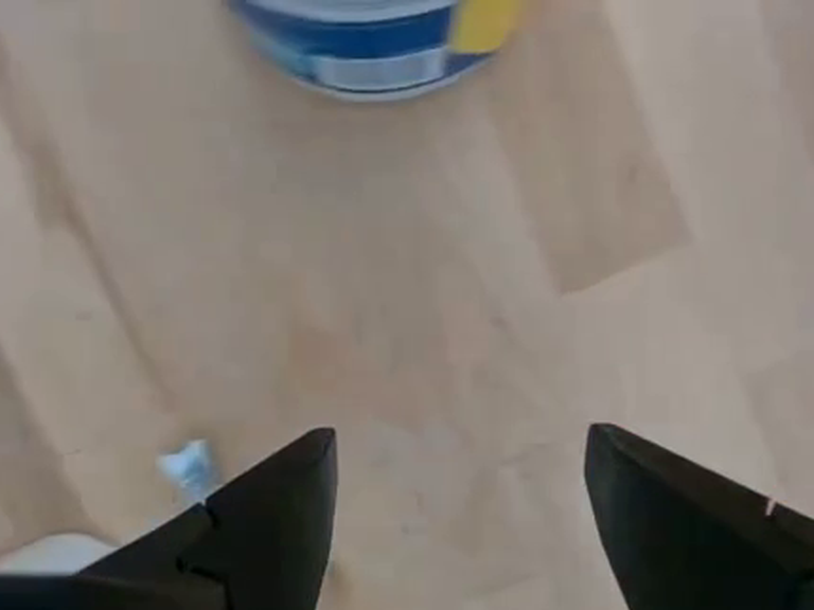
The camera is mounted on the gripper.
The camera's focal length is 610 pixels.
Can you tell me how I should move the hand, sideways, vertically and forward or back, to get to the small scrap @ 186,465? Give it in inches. left 3.4, down 2.4, forward 3.6
